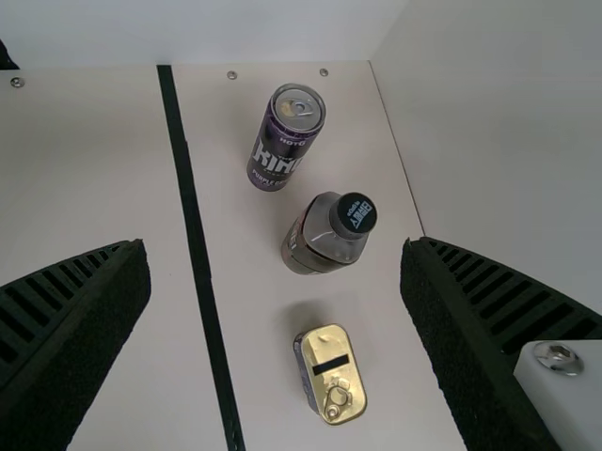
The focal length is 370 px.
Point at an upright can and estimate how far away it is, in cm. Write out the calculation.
Position in the image: (284, 141)
Edges: (258, 129), (309, 146)
Size in pixels = sqrt((309 - 258)^2 + (146 - 129)^2) = 54 px
Actual size ≈ 5.5 cm
Depth = focal length * actual size / size in pixels = 370 * 5.5 / 54 = 37.7 cm
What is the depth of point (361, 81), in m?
0.58
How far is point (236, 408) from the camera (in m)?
0.40
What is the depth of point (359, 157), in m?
0.54
